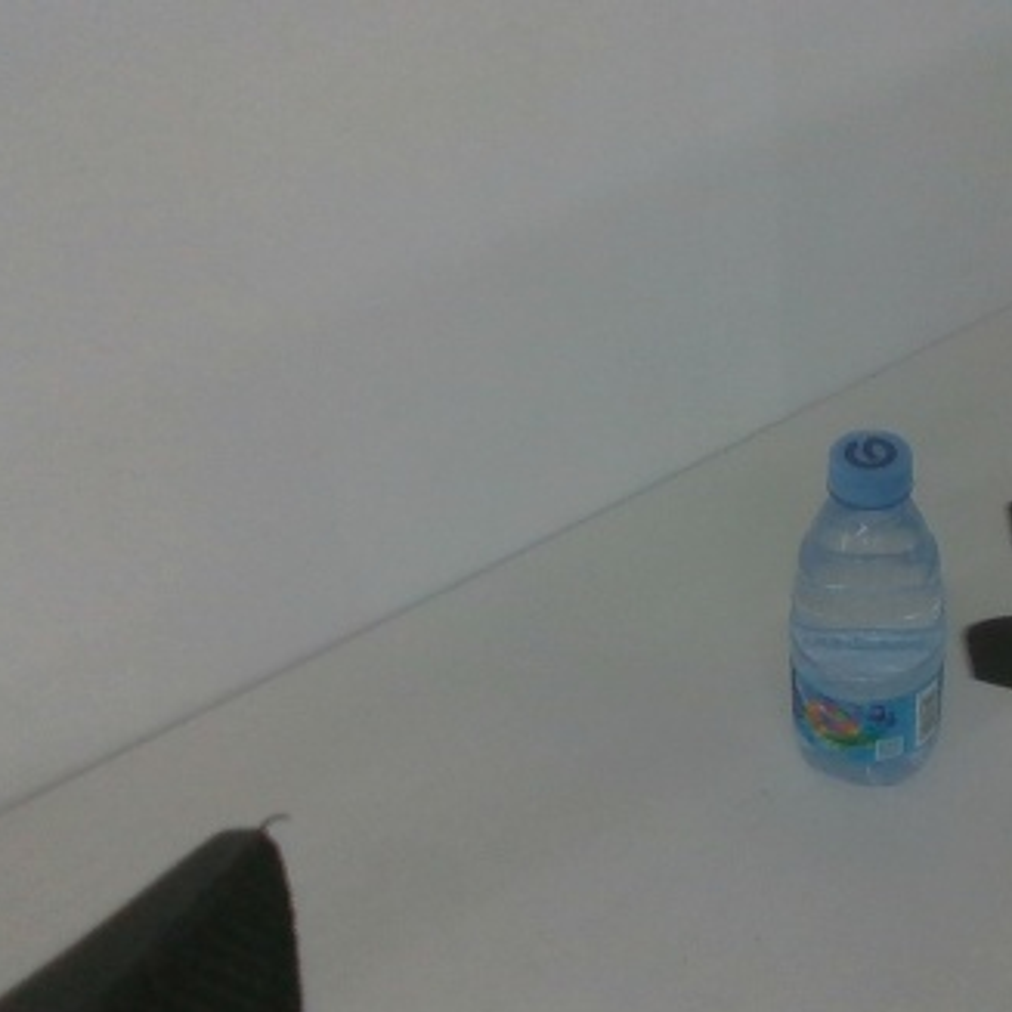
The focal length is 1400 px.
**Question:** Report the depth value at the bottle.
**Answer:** 53.5cm from the camera.

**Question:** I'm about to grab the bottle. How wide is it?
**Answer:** Something like 6.0cm.

